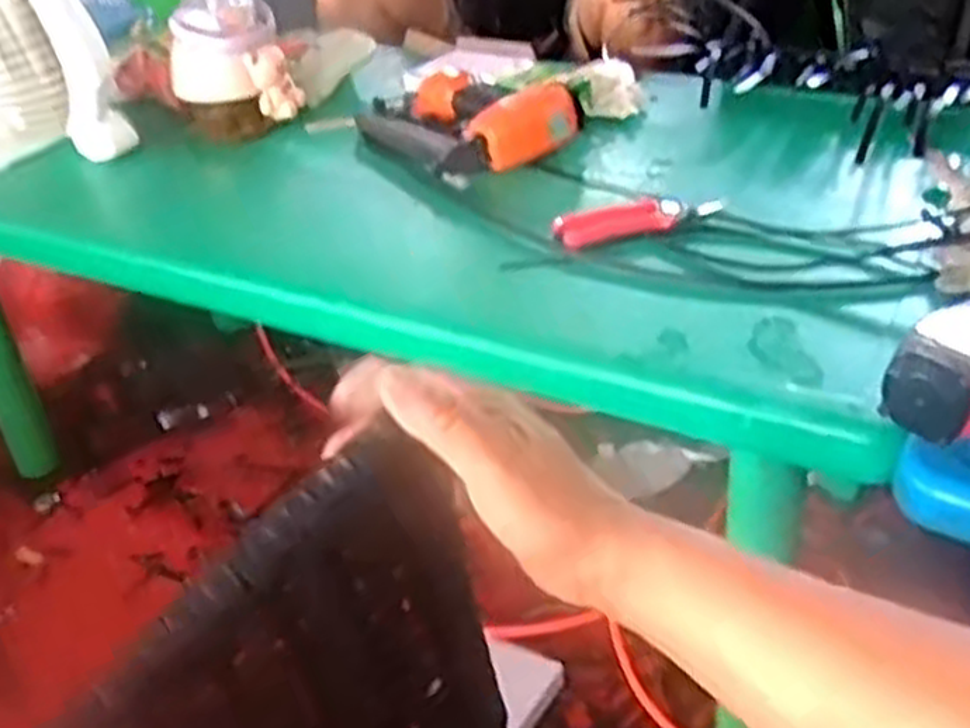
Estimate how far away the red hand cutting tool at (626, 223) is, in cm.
87.9
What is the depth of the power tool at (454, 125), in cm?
105.8
